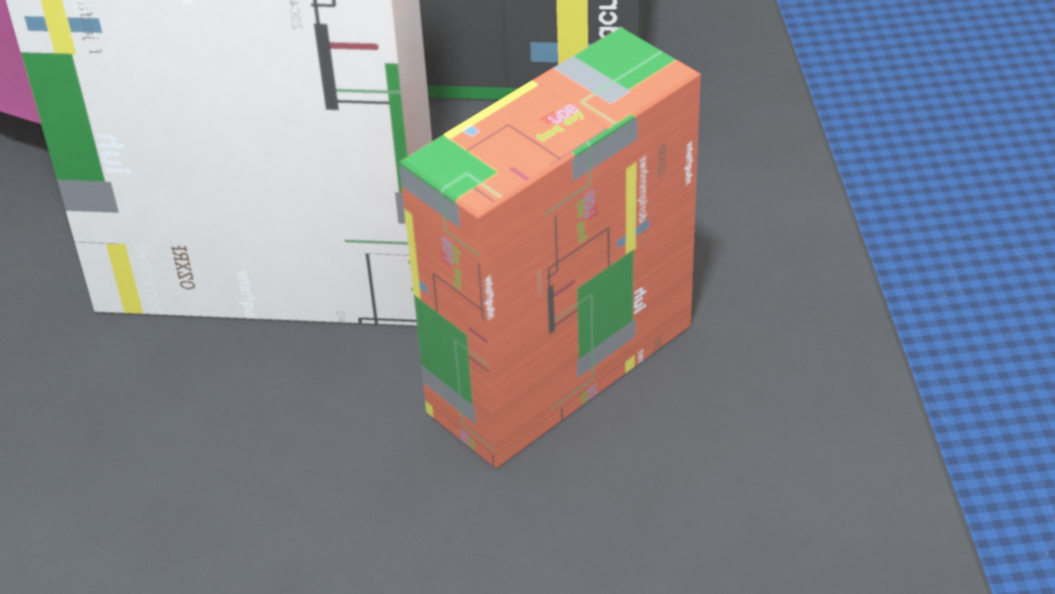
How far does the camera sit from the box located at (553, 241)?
44.3 centimeters
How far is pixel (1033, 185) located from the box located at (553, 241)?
127.9 centimeters
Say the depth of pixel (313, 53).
45.2 centimeters
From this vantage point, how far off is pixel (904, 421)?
48.6 centimeters
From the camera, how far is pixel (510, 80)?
58.3 centimeters
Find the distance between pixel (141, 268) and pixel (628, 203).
14.4 centimeters
